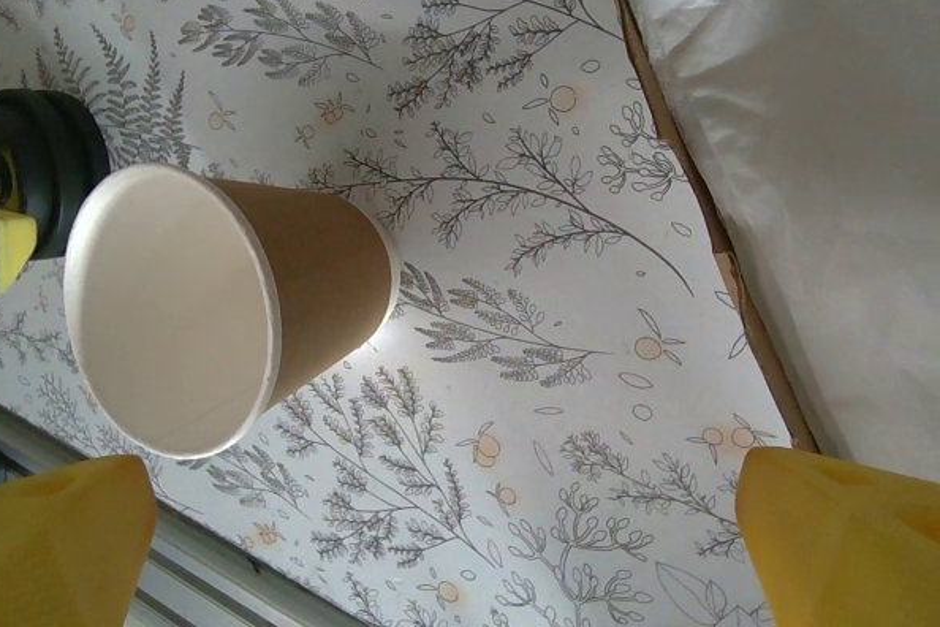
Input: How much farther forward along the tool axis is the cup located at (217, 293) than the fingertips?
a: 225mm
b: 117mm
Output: b
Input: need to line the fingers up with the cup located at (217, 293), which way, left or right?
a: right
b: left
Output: b
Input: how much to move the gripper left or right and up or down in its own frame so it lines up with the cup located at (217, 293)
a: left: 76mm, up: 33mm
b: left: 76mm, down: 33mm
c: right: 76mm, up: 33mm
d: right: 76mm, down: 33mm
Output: b
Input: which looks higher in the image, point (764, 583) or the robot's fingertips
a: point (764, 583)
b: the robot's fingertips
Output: b
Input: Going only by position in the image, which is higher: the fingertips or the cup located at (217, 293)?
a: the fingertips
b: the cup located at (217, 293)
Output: b
